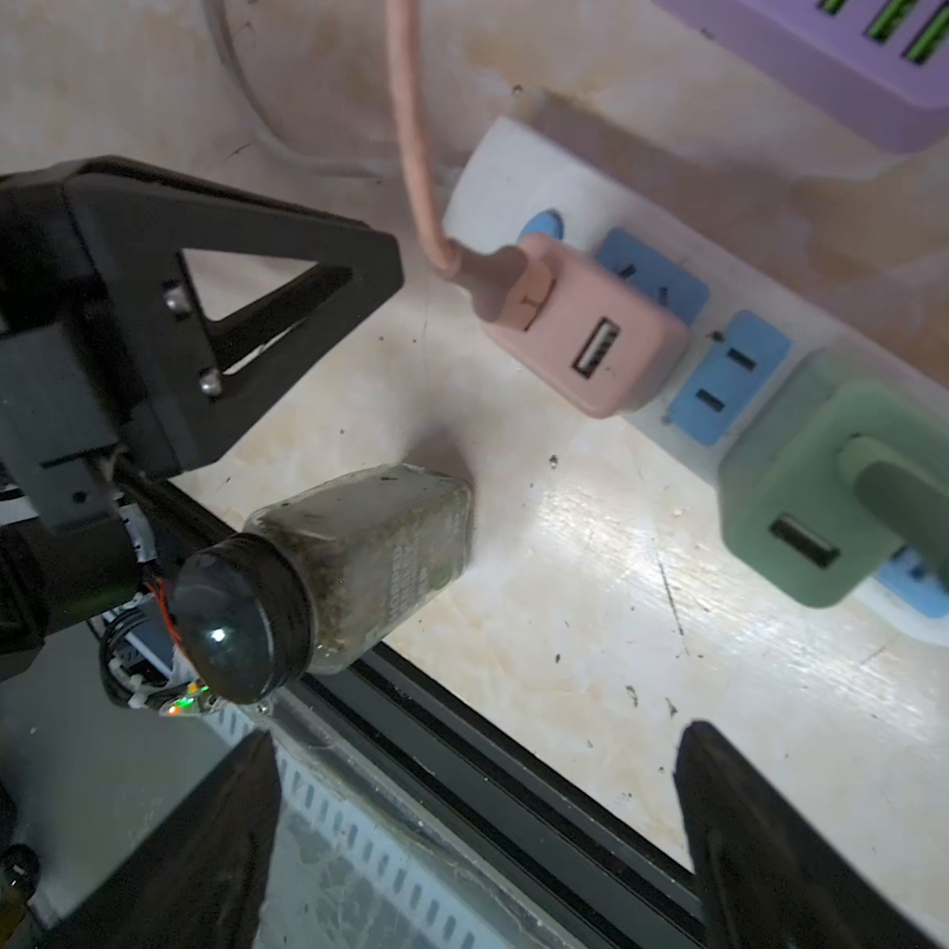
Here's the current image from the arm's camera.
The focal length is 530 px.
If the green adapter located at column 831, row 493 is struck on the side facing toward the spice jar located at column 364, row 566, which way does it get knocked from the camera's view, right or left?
right
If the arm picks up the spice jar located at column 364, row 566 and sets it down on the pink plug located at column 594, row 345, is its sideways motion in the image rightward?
yes
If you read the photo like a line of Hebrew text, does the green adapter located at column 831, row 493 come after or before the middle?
before
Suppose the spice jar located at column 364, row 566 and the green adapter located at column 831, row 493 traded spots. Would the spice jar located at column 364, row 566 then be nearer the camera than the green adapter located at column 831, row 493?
yes
